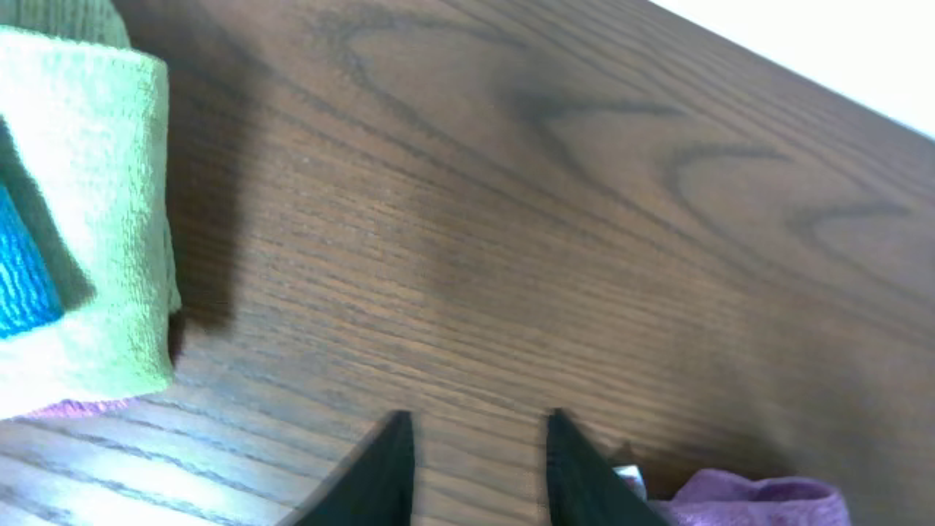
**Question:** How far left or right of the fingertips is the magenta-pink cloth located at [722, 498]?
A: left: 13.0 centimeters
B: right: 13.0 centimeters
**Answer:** B

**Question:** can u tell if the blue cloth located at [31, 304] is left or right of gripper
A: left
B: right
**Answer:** A

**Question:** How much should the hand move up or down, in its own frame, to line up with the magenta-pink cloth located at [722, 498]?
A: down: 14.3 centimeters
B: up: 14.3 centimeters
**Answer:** A

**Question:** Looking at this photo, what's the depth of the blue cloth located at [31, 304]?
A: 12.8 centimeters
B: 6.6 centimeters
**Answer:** A

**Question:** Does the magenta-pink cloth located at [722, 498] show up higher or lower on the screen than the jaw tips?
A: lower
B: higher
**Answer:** A

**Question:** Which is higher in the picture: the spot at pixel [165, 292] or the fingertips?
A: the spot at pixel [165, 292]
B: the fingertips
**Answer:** A

